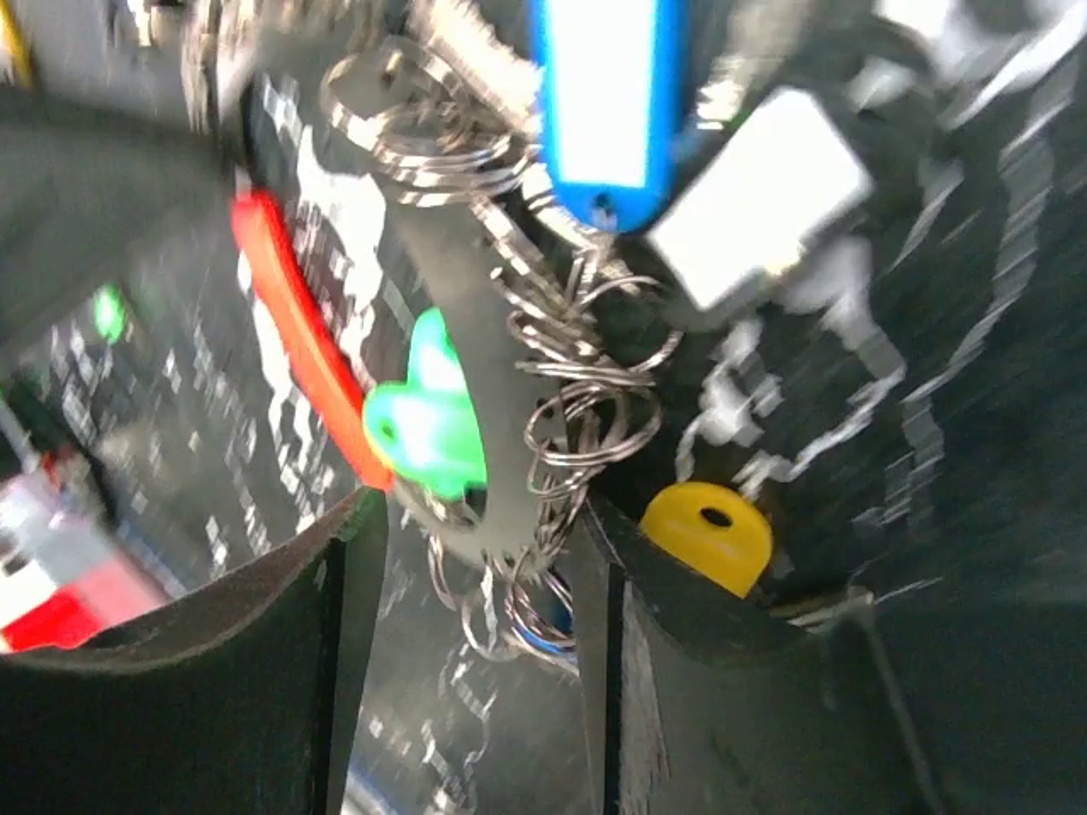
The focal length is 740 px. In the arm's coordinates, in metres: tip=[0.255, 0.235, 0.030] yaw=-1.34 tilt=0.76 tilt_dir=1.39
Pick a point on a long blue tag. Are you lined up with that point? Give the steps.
Long blue tag: pixel (608, 41)
Going straight down, the gripper lands at: (488, 491)
Gap right in the picture ≈ 0.020 m
Gap up in the picture ≈ 0.085 m
Picture right, in the arm's axes = (cos(yaw), sin(yaw)) = (cos(-1.34), sin(-1.34)) = (0.229, -0.973)
Picture up, in the arm's axes = (-sin(yaw), cos(yaw)) = (0.973, 0.229)
Move = gap right × picture right + gap up × picture up = 0.020 × (0.229, -0.973) + 0.085 × (0.973, 0.229) = (0.087, 0.000) m
Target = tip + move = (0.255, 0.235) + (0.087, 0.000) = (0.342, 0.235) m
Length of the move = √(0.087² + 0.000²) = 0.087 m
Lined up (within 0.02 m)? 0.087 ≥ 0.02, so no
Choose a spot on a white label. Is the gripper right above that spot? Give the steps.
White label: pixel (783, 182)
Going straight down, the gripper lands at: (488, 491)
Gap right in the picture ≈ 0.044 m
Gap up in the picture ≈ 0.070 m
Picture right, in the arm's axes = (cos(yaw), sin(yaw)) = (cos(-1.34), sin(-1.34)) = (0.229, -0.973)
Picture up, in the arm's axes = (-sin(yaw), cos(yaw)) = (0.973, 0.229)
Move = gap right × picture right + gap up × picture up = 0.044 × (0.229, -0.973) + 0.070 × (0.973, 0.229) = (0.078, -0.027) m
Target = tip + move = (0.255, 0.235) + (0.078, -0.027) = (0.333, 0.208) m
Length of the move = √(0.078² + (-0.027)²) = 0.083 m
Lined up (within 0.02 m)? 0.083 ≥ 0.02, so no
